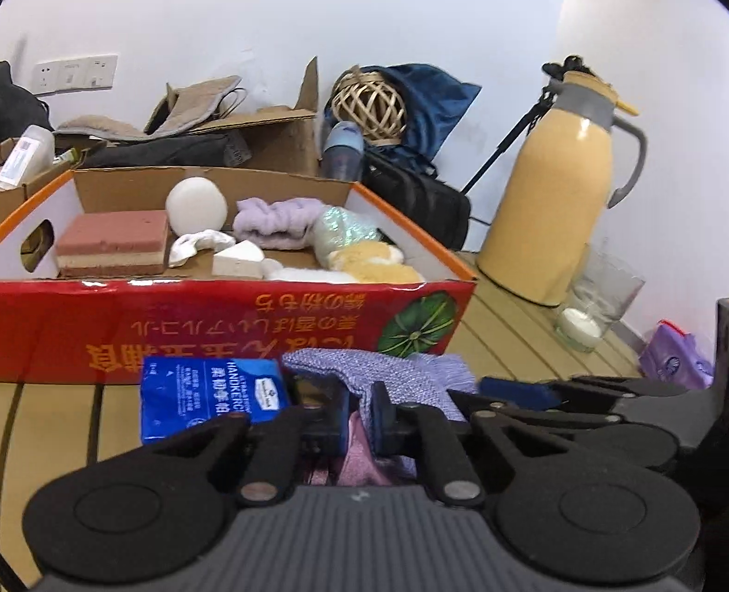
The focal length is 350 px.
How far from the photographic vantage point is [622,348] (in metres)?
0.383

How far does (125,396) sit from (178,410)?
5.1cm

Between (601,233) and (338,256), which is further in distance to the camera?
(601,233)

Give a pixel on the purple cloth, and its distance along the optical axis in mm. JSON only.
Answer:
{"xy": [391, 372], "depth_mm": 171}

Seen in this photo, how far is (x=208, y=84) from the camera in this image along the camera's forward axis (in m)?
0.501

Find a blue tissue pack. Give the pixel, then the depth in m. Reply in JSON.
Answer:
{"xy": [210, 395], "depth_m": 0.149}

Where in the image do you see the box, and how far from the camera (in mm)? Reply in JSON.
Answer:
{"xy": [224, 321], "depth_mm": 160}

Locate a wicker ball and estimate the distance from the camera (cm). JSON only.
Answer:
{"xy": [368, 107], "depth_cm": 73.6}

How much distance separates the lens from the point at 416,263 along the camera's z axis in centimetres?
28.3

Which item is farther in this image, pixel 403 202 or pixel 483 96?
pixel 483 96

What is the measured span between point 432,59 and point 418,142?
14.52 inches

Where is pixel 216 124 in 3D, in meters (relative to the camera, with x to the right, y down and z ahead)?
(-0.200, -0.234, 0.398)

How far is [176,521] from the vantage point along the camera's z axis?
0.143 ft

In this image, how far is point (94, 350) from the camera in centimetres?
13.7

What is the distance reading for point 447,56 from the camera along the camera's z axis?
87.6 cm

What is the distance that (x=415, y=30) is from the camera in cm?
79.3

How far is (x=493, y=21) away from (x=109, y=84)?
1182mm

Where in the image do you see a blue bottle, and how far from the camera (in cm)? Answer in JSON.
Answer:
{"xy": [343, 151], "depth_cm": 54.0}

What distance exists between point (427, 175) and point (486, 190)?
1.760ft

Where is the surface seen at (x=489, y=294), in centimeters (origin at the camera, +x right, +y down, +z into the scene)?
(15.1, -0.3, 40.0)

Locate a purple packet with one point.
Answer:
(674, 358)

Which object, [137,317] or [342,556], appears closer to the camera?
[342,556]

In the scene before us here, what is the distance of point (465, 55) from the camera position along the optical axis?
891 millimetres
